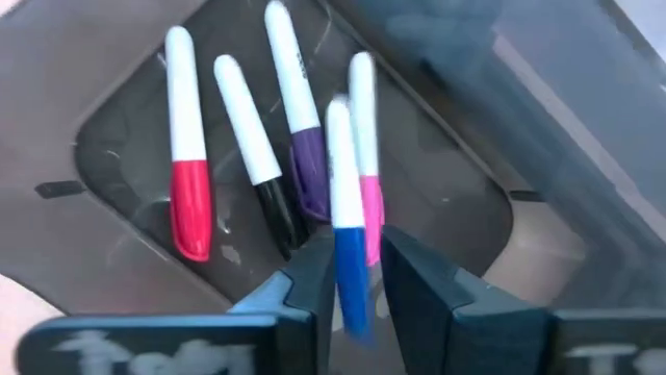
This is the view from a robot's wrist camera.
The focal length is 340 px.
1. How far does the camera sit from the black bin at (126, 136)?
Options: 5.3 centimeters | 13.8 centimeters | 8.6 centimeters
13.8 centimeters
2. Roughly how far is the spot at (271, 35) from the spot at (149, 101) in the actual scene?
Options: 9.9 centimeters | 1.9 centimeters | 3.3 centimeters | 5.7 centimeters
5.7 centimeters
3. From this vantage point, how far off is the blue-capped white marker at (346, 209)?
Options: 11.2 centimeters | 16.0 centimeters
11.2 centimeters
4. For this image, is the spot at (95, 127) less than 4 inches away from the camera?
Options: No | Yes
No
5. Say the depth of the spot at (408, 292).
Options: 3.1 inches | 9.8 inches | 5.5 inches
3.1 inches
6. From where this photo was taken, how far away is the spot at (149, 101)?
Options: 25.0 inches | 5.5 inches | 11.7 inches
5.5 inches
